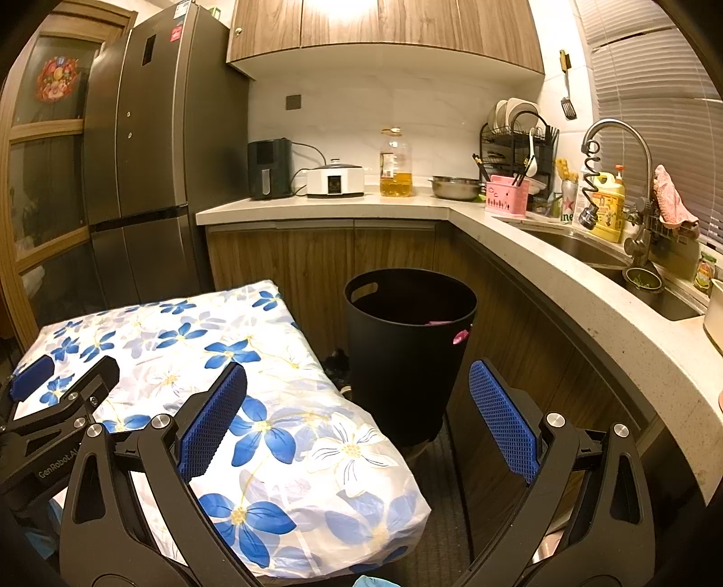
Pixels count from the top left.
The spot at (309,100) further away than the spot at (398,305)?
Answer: yes
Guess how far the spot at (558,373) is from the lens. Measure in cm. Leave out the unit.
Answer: 32.4
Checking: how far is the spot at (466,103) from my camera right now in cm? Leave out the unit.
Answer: 119.7
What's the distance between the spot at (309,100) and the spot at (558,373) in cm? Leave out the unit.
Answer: 158.6
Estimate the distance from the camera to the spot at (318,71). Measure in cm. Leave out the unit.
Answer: 116.2
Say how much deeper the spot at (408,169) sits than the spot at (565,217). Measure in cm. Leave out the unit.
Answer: 35.9
